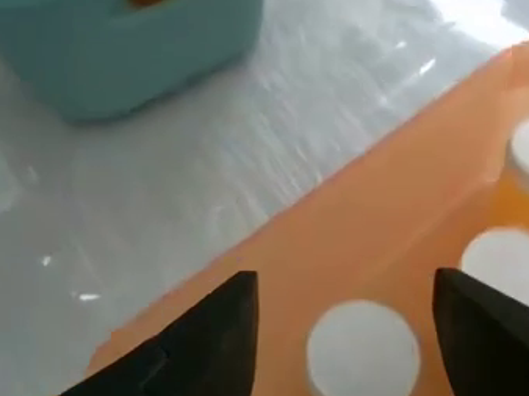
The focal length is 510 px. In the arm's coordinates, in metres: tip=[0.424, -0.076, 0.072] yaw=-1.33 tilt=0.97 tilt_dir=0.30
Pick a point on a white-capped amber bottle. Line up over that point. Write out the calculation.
White-capped amber bottle: at (360, 363)
Spot straight below the gripper: (356, 321)
Error right in the picture ≈ 0.001 m
Error up in the picture ≈ -0.010 m
Picture right, in the arm's axes = (cos(yaw), sin(yaw)) = (cos(-1.33), sin(-1.33)) = (0.238, -0.971)
Picture up, in the arm's axes = (-sin(yaw), cos(yaw)) = (0.971, 0.238)
Move = error right × picture right + error up × picture up = 0.001 × (0.238, -0.971) + (-0.010) × (0.971, 0.238) = (-0.009, -0.003) m
New position = tip + move = (0.424, -0.076) + (-0.009, -0.003) = (0.415, -0.079) m
Length of the move = √((-0.009)² + (-0.003)²) = 0.009 m
Lined up to begin with (within 0.02 m)? 0.009 < 0.02, so yes
